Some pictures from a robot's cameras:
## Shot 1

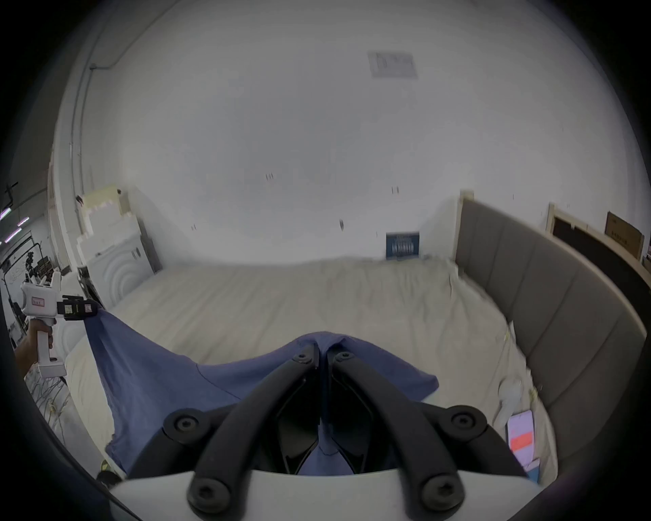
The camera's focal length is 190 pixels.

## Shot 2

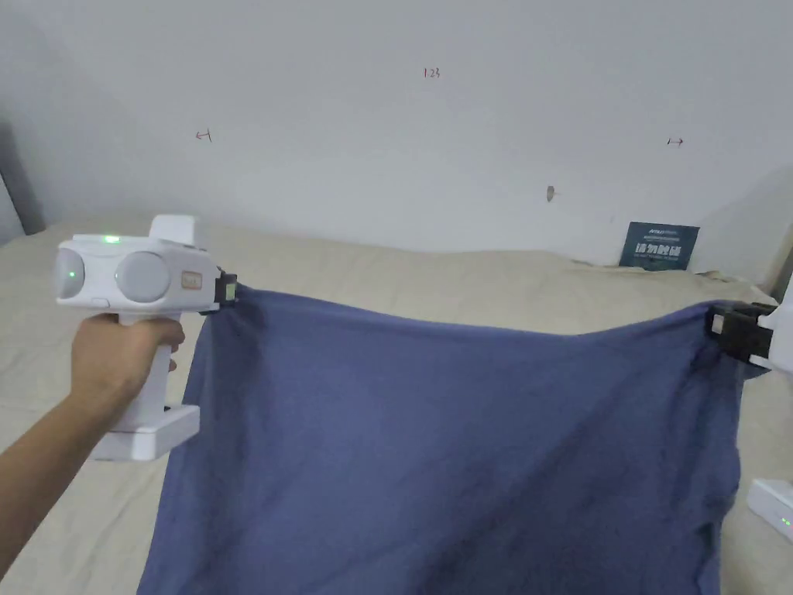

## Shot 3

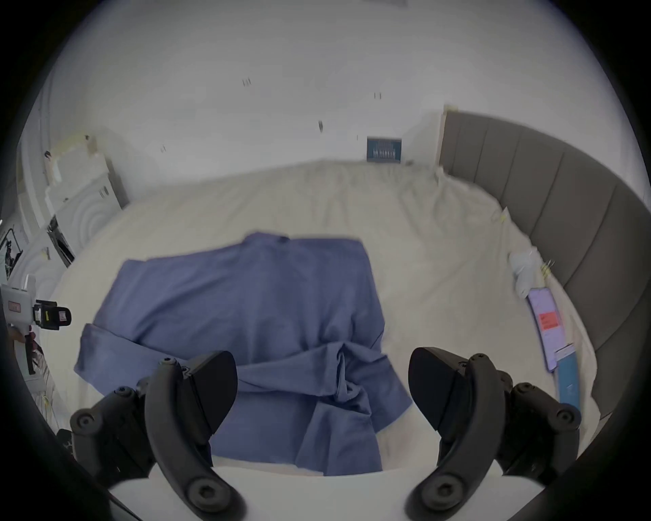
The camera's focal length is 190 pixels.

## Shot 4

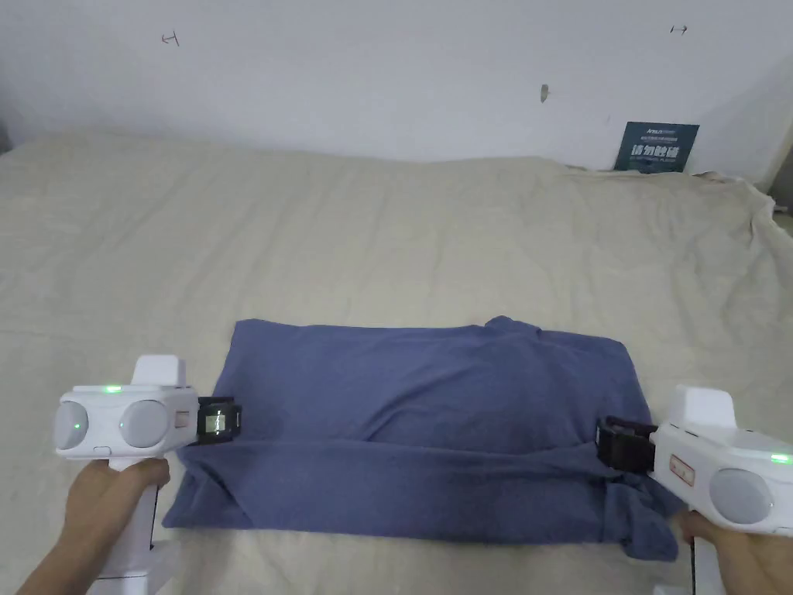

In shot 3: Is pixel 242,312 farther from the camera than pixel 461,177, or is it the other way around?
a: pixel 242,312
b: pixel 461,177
b: pixel 461,177
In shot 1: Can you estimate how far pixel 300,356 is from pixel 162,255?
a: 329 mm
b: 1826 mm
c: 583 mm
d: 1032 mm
b: 1826 mm
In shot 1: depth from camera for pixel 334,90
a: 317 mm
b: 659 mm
b: 659 mm
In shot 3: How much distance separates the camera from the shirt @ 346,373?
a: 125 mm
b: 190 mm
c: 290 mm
b: 190 mm
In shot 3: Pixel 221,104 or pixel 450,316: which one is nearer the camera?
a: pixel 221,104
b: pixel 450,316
b: pixel 450,316
